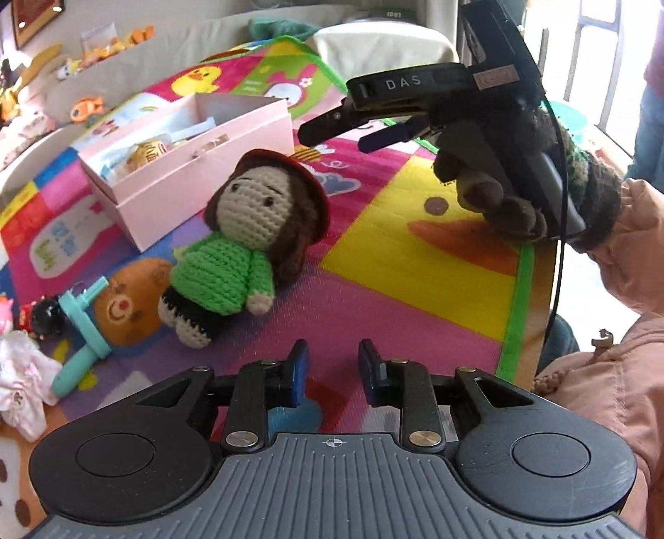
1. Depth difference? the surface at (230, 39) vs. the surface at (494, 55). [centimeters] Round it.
75 cm
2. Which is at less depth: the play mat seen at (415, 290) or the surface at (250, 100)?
the play mat seen at (415, 290)
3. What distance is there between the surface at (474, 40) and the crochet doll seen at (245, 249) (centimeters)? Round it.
21 cm
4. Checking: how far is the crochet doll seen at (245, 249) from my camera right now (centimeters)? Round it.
18 cm
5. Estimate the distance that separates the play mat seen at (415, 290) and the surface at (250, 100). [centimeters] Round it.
28 cm
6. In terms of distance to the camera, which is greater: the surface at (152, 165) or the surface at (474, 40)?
the surface at (152, 165)
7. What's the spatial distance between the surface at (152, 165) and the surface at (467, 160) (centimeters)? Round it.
24 cm
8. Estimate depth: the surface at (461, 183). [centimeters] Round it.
20 cm
